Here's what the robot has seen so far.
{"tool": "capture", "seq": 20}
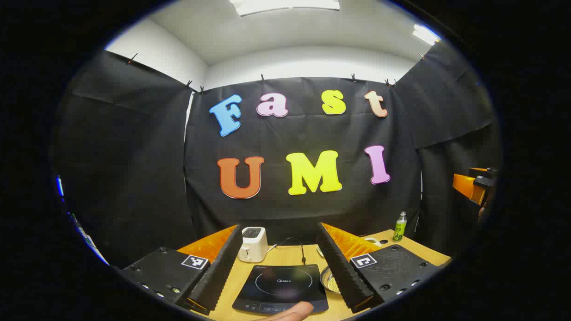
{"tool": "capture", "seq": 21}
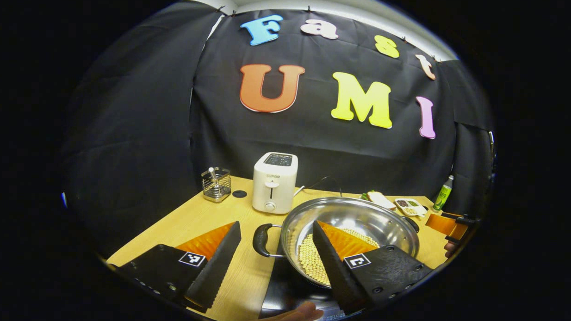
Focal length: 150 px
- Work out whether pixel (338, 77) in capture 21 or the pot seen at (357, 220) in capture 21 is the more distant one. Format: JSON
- {"answer": "pixel (338, 77) in capture 21"}
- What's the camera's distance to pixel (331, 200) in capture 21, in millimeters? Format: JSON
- {"answer_mm": 326}
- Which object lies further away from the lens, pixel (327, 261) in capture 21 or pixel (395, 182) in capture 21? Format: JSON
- {"answer": "pixel (395, 182) in capture 21"}
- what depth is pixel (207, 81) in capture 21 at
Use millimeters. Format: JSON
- {"answer_mm": 575}
